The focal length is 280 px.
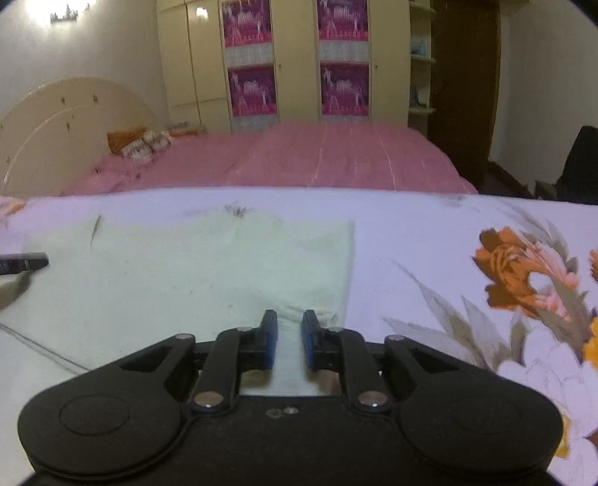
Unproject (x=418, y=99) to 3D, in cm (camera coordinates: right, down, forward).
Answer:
(124.7, -157.8, 230.9)

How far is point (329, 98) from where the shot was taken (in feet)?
6.905

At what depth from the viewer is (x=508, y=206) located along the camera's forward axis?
271 mm

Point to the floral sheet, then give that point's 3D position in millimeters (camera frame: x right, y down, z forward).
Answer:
[429, 238], at (122, -15, 232)

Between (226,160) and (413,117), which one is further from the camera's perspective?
(413,117)

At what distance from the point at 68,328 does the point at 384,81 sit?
8.339 ft

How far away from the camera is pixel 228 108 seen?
220.2 centimetres

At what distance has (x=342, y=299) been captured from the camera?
18.0cm

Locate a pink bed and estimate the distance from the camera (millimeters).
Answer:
[299,157], 1192 millimeters

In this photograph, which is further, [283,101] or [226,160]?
[283,101]

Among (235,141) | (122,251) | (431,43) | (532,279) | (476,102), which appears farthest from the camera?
(476,102)

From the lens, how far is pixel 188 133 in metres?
2.056

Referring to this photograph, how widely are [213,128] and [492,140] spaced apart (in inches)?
123.51

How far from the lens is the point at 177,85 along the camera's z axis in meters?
2.058

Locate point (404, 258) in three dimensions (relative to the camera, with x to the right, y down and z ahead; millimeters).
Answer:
(88, 2, 212)

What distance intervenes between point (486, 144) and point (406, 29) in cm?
168.7

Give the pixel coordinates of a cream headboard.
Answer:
(67, 122)

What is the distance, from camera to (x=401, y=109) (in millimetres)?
2090

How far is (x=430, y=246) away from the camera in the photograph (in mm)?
223

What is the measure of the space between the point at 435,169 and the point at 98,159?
194.0cm
